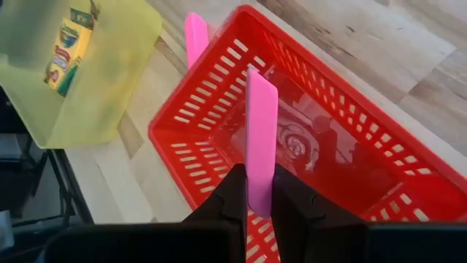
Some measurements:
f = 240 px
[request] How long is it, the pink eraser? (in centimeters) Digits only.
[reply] 5.3
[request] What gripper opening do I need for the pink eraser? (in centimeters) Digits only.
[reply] 1.1
